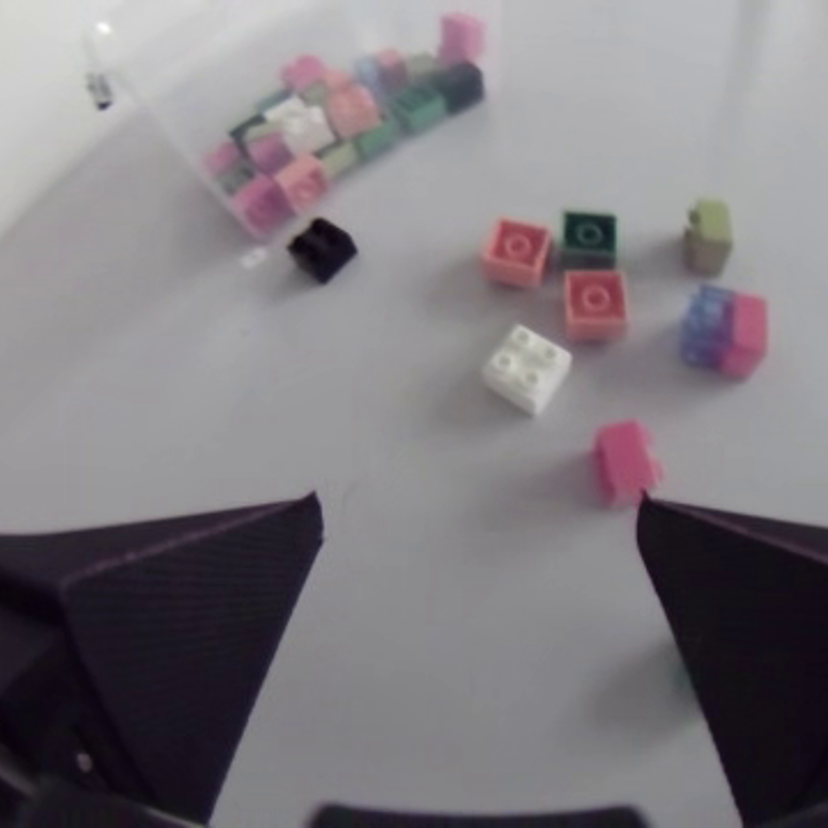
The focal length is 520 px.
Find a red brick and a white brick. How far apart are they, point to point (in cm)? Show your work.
Red brick: pixel (626, 456), depth ≈ 21.5 cm
White brick: pixel (527, 364), depth ≈ 25.2 cm
Difference in the image plane ≈ 5.6 cm
Depth difference = 25.2 − 21.5 = 3.7 cm
Distance = √(difference in the image plane² + depth difference²) = √(5.6² + 3.7²) = 6.7 cm
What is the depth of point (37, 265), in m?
0.39
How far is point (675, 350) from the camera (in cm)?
26.7
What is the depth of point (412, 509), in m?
0.25
